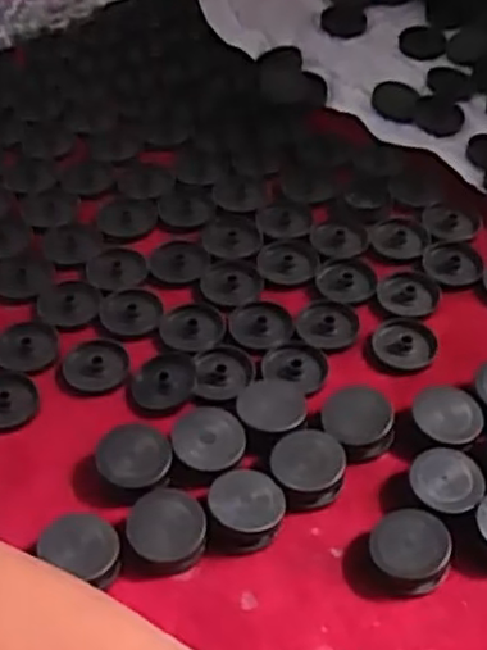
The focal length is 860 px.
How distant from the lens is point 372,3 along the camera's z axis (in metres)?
0.643

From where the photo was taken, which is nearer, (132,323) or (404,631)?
(404,631)

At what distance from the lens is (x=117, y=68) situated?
599 millimetres

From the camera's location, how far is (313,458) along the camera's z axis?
0.373 m

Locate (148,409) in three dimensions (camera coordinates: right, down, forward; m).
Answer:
(-0.046, 0.041, 0.413)

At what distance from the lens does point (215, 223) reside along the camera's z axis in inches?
19.60

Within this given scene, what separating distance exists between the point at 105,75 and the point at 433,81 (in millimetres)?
218

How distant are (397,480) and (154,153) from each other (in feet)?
0.875

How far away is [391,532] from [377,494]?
0.030 metres

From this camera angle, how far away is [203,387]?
0.419 meters

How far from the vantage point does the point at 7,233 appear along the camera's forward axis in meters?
0.502

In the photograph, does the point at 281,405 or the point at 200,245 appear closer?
the point at 281,405

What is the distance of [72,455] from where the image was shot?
1.318ft

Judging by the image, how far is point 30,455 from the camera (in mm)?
404

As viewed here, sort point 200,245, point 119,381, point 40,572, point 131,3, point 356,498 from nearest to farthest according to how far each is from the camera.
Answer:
1. point 40,572
2. point 356,498
3. point 119,381
4. point 200,245
5. point 131,3

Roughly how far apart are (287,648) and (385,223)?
0.831 feet

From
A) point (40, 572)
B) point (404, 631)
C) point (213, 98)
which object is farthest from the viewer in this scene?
point (213, 98)

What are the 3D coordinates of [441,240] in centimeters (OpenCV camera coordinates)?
(11.1, -4.7, 48.2)

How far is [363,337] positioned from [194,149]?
180mm

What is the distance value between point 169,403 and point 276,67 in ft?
0.907

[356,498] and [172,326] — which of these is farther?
[172,326]

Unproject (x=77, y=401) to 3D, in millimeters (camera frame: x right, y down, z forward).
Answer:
(-81, 38, 422)

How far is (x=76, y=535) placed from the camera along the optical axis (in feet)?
1.160
